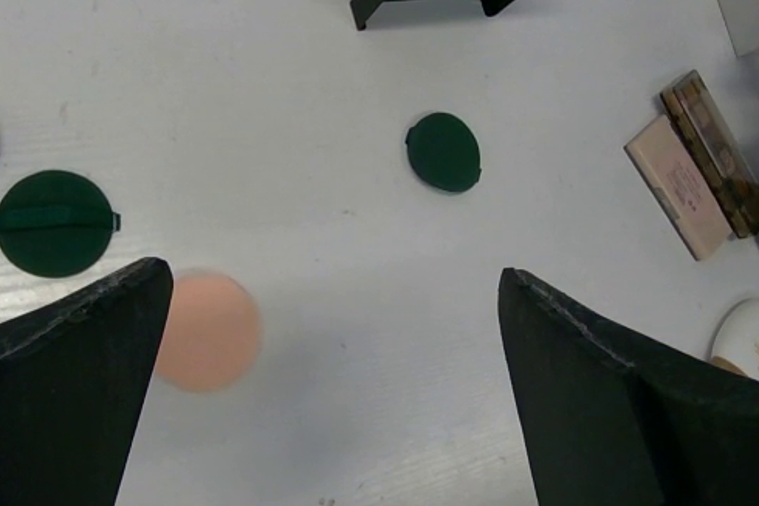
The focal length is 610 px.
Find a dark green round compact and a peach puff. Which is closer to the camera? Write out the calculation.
Dark green round compact: pixel (443, 152), depth ~ 38.4 cm
Peach puff: pixel (203, 330), depth ~ 31.5 cm
Depths: 31.5 < 38.4
Closer to the camera: peach puff
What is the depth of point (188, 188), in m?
0.328
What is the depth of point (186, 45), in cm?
34.0
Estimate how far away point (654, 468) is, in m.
0.072
